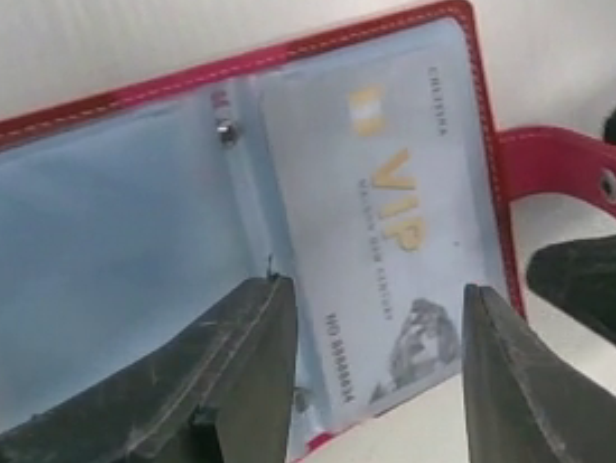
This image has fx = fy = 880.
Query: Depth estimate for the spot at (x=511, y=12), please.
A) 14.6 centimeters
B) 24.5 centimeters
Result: B
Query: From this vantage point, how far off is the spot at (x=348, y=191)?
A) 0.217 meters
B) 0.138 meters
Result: A
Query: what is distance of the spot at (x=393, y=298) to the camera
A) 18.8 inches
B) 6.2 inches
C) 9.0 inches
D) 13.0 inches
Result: C
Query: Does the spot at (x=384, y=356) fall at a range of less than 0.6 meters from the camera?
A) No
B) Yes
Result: B
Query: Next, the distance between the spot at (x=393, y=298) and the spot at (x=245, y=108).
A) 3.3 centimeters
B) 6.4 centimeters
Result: B
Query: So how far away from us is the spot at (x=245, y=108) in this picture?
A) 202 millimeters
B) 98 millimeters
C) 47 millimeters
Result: A
